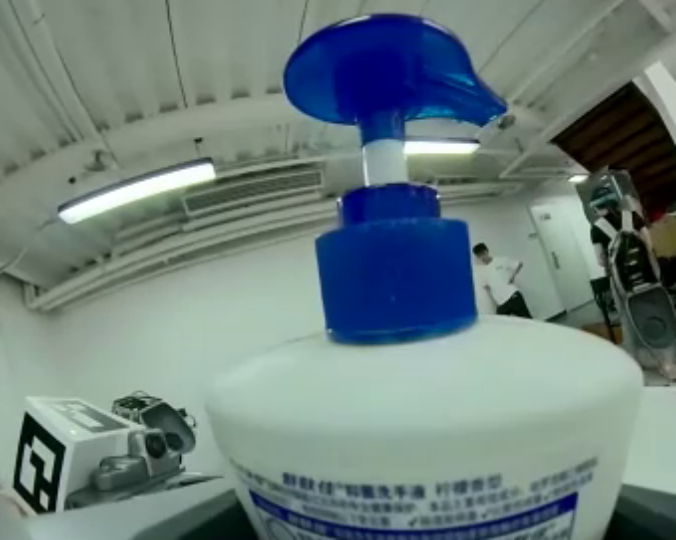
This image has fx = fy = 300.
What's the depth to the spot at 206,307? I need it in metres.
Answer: Estimated at 3.307 metres.
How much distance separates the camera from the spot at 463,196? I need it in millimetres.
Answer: Roughly 4112 millimetres from the viewpoint.
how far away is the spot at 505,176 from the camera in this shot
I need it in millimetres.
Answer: Maybe 3843 millimetres.
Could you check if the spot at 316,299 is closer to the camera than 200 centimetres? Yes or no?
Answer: no
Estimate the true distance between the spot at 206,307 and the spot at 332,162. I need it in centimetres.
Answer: It comes to 198.7 centimetres.
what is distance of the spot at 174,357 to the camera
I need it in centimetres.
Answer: That's 310.5 centimetres.
